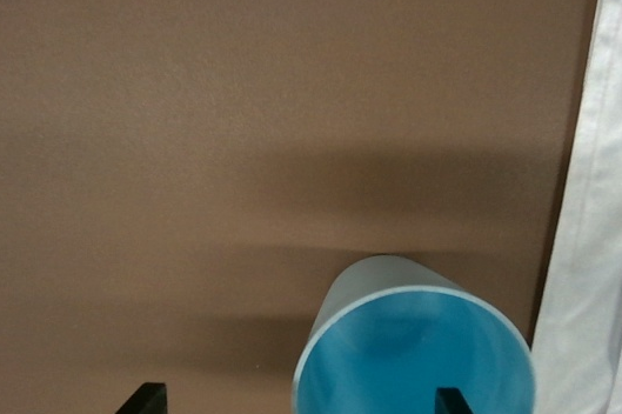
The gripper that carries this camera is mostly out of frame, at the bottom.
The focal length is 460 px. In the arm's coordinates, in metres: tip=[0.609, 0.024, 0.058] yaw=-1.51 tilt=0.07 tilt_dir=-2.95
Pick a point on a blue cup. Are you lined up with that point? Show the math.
Blue cup: at (399, 333)
Spot straight below the gripper: (301, 408)
Error right in the image ≈ 0.044 m
Error up in the image ≈ 0.003 m
Image right, in the arm's axes = (cos(yaw), sin(yaw)) = (cos(-1.51), sin(-1.51)) = (0.061, -0.998)
Image up, in the arm's axes = (-sin(yaw), cos(yaw)) = (0.998, 0.061)
Move = error right × image right + error up × image up = 0.044 × (0.061, -0.998) + 0.003 × (0.998, 0.061) = (0.006, -0.044) m
New position = tip + move = (0.609, 0.024) + (0.006, -0.044) = (0.615, -0.020) m
Length of the move = √(0.006² + (-0.044)²) = 0.044 m
Lined up (within 0.02 m)? 0.044 ≥ 0.02, so no
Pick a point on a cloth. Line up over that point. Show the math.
Cloth: at (617, 342)
Spot straight below the gripper: (301, 408)
Error right in the image ≈ 0.152 m
Error up in the image ≈ -0.003 m
Image right, in the arm's axes = (cos(yaw), sin(yaw)) = (cos(-1.51), sin(-1.51)) = (0.061, -0.998)
Image up, in the arm's axes = (-sin(yaw), cos(yaw)) = (0.998, 0.061)
Move = error right × image right + error up × image up = 0.152 × (0.061, -0.998) + (-0.003) × (0.998, 0.061) = (0.006, -0.152) m
New position = tip + move = (0.609, 0.024) + (0.006, -0.152) = (0.615, -0.128) m
Length of the move = √(0.006² + (-0.152)²) = 0.152 m
Already lined up (within 0.02 m)? 0.152 ≥ 0.02, so no
